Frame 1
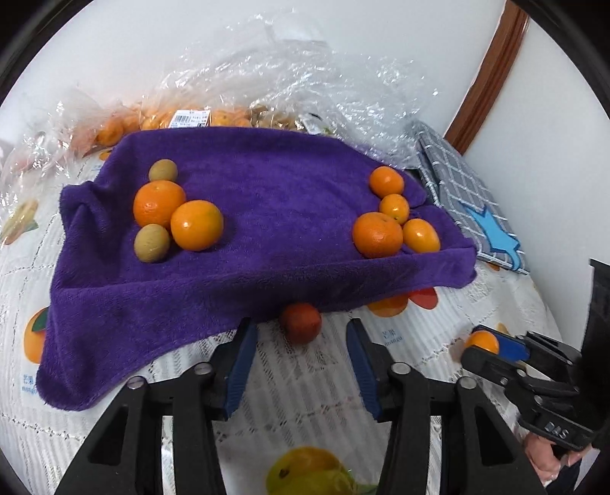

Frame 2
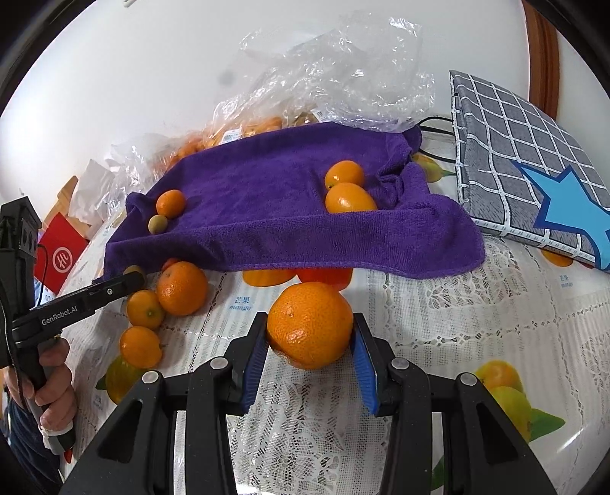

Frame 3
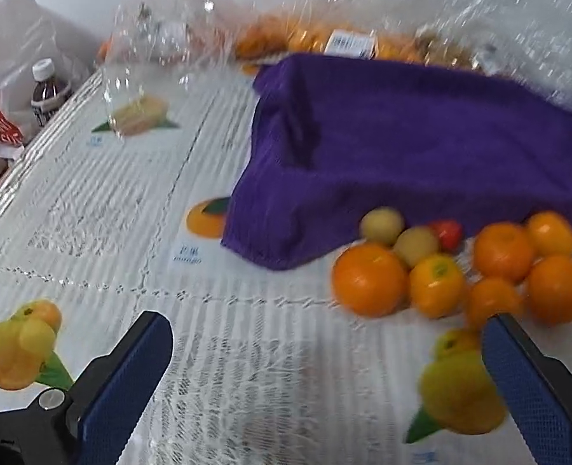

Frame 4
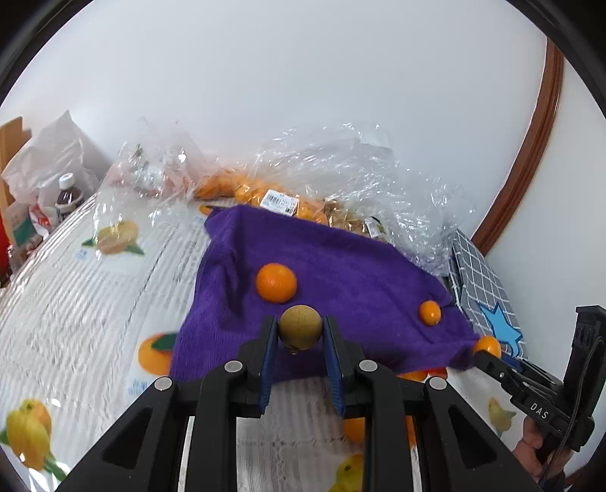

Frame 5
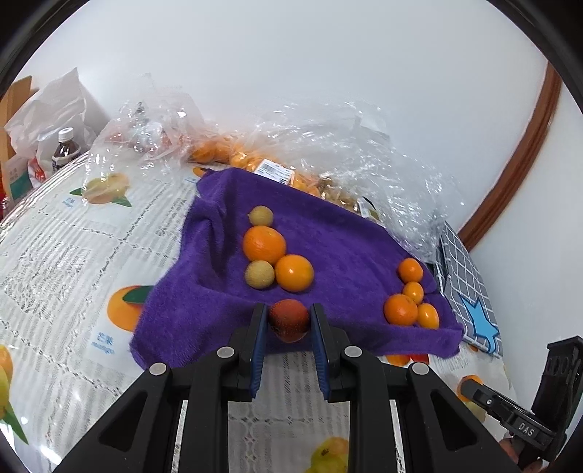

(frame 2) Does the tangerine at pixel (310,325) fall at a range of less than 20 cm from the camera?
yes
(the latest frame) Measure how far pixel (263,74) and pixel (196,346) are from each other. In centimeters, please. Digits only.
44.1
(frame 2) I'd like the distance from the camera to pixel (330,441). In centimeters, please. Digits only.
8.7
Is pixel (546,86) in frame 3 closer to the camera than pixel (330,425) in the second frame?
no
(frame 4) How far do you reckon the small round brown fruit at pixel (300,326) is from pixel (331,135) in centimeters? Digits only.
40.5
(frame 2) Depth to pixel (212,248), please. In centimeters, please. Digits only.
16.6
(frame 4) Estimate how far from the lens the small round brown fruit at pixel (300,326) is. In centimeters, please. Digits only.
11.3
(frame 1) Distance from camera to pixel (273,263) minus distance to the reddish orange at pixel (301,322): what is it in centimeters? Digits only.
3.9
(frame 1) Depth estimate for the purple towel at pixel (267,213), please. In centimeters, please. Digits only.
18.8
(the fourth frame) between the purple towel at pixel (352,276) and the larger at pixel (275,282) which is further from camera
purple towel
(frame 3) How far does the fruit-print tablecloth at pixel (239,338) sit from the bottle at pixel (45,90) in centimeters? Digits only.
41.7
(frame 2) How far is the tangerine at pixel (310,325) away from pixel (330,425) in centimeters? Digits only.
5.5
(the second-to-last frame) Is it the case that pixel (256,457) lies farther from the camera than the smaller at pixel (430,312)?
no
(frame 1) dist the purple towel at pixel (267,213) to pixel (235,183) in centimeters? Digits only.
5.3
